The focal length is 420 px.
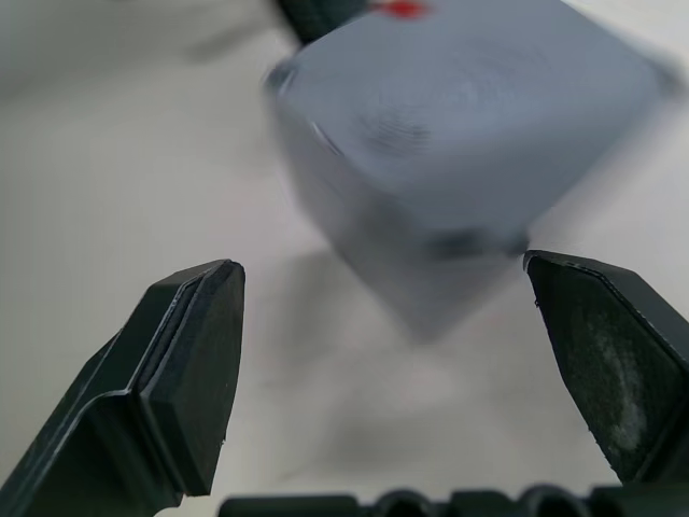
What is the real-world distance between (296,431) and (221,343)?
1.65 inches

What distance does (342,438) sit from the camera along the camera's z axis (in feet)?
0.352

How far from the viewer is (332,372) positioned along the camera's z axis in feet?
0.381

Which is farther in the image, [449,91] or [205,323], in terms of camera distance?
[449,91]

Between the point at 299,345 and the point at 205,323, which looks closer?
the point at 205,323

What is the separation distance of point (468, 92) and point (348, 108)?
31mm

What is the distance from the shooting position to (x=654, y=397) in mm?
61

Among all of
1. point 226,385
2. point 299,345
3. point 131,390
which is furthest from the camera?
point 299,345

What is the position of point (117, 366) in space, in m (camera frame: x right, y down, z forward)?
(-0.032, 0.016, 0.059)

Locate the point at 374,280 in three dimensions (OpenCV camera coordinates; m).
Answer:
(0.008, 0.007, 0.120)

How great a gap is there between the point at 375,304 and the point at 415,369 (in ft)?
0.072

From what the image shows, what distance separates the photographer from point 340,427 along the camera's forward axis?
0.109 metres

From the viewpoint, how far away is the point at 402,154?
94 mm

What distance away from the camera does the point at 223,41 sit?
0.177 meters

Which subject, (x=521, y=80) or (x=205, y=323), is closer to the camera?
(x=205, y=323)

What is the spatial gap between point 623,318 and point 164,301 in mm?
75

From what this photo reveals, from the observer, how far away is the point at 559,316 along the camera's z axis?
8.6 centimetres

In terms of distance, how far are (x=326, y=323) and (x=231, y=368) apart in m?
0.044

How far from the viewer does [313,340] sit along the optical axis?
120mm

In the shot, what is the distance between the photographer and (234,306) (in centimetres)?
8.9

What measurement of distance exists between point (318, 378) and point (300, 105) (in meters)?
0.071

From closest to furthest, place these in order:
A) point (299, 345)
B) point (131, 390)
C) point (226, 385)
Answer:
1. point (131, 390)
2. point (226, 385)
3. point (299, 345)

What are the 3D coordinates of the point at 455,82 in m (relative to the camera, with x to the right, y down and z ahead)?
(0.027, -0.043, 0.103)
